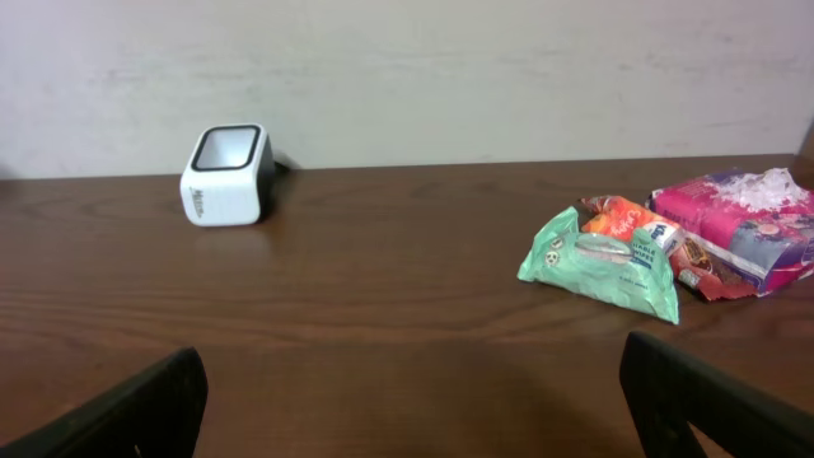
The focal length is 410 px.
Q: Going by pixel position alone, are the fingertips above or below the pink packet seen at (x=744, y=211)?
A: below
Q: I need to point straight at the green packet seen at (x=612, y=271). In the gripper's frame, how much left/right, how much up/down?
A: 6.6 in to the right / 3.9 in down
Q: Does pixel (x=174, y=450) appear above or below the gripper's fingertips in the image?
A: below
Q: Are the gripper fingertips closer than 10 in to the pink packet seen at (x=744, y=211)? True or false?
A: false
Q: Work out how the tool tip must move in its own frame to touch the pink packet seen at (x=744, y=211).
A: 11.6 in to the right / 2.5 in down / 10.2 in forward
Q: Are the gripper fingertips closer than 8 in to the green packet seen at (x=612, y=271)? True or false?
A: false
